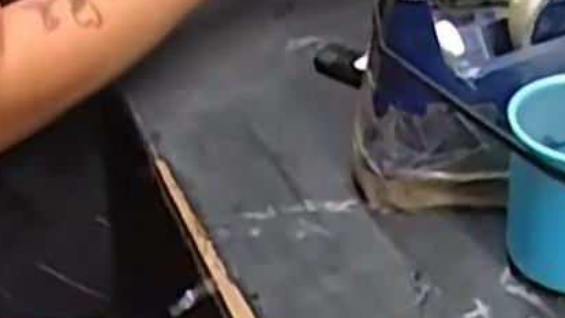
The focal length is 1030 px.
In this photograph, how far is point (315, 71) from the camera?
24.90 inches

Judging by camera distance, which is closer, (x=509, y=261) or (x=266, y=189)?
(x=509, y=261)

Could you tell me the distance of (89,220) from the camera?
2.238 feet

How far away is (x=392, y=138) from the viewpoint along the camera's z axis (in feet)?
1.688

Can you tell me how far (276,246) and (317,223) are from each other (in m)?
0.026

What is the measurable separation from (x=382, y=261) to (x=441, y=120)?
0.075 metres

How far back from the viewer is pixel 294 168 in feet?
1.869

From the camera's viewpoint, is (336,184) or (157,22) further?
(157,22)

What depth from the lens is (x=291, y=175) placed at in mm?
565

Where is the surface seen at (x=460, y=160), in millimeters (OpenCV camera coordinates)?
(90, 1, 514)

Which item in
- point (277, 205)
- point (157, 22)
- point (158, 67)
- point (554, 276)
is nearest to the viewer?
point (554, 276)

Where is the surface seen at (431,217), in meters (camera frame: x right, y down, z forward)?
(0.077, 0.030, 0.526)

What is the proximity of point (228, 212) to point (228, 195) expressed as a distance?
0.049 ft

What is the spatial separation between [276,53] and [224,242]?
0.178 m

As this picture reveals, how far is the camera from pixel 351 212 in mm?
539

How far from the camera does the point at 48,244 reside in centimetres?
69.4

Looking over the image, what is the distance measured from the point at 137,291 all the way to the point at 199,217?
0.209 m

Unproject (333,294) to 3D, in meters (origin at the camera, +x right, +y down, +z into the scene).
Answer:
(0.025, 0.066, 0.499)

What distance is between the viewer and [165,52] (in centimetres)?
68.3

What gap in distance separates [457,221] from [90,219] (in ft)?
0.883

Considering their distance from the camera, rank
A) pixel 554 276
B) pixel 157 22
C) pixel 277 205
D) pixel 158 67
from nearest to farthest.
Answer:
1. pixel 554 276
2. pixel 277 205
3. pixel 157 22
4. pixel 158 67

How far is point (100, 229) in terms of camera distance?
690 mm

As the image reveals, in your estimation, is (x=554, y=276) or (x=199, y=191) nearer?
(x=554, y=276)
